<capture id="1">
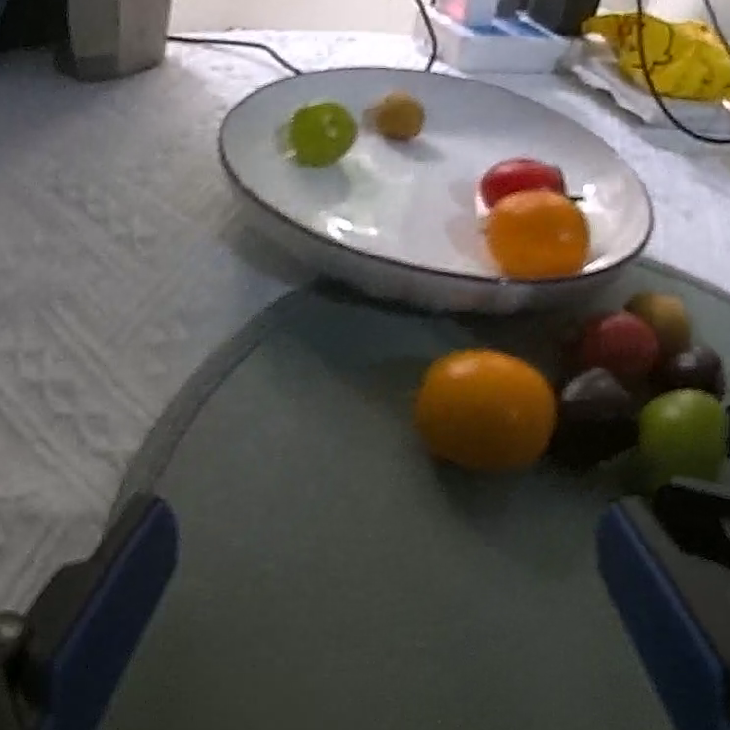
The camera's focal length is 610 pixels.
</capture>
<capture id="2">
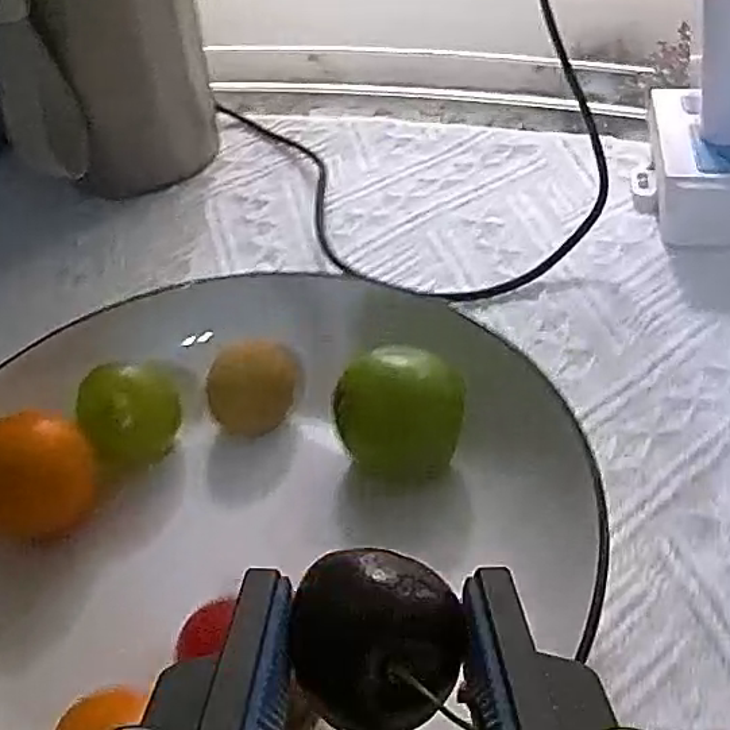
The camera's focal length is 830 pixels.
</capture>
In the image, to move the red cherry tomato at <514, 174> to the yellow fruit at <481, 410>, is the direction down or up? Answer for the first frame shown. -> down
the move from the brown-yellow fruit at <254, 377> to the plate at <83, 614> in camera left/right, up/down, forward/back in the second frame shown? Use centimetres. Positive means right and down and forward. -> (-4.0, 5.8, -2.6)
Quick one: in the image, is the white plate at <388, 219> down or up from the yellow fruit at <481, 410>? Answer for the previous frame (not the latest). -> up
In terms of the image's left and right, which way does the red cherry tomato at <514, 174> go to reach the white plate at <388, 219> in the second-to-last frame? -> left
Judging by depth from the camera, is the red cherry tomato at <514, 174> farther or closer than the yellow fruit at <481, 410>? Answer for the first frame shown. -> farther
